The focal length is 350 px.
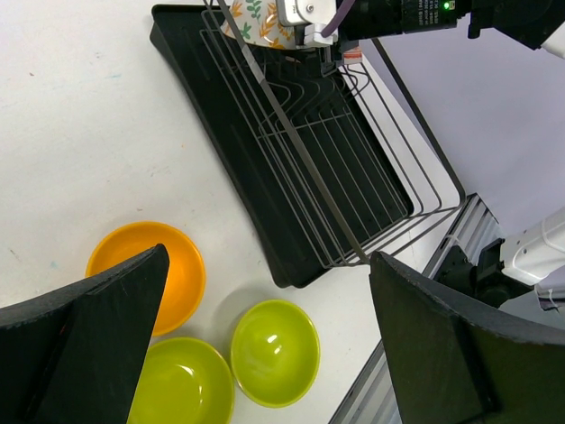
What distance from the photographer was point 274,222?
18.32 inches

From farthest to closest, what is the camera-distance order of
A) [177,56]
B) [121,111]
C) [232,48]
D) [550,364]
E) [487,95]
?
[487,95] > [232,48] > [177,56] > [121,111] > [550,364]

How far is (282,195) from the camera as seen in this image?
19.08 inches

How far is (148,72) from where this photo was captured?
0.478 m

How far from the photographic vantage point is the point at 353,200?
52.3 centimetres

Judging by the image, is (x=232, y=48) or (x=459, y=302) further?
(x=232, y=48)

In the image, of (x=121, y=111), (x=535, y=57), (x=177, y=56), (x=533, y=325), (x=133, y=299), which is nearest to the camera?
(x=533, y=325)

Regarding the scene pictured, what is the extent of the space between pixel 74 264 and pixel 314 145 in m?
0.341

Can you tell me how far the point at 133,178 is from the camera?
421 mm

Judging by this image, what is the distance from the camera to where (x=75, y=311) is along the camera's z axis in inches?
3.31

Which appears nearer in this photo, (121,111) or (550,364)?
(550,364)

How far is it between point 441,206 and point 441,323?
27.65 inches

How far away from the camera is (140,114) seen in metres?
0.451

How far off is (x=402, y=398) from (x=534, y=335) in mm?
57

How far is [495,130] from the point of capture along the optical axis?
72.7cm

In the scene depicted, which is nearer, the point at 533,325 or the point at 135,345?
the point at 533,325

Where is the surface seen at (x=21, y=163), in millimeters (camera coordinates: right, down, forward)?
(-272, -50, 363)

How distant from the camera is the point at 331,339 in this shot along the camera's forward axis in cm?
49.0

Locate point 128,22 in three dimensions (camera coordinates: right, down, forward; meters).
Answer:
(-0.214, -0.263, 0.487)

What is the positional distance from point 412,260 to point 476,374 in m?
0.606

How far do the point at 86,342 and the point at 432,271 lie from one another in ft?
2.153

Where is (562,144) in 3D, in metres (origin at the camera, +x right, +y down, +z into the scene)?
(0.535, -0.128, 0.668)

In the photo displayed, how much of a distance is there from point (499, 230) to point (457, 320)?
0.893 meters
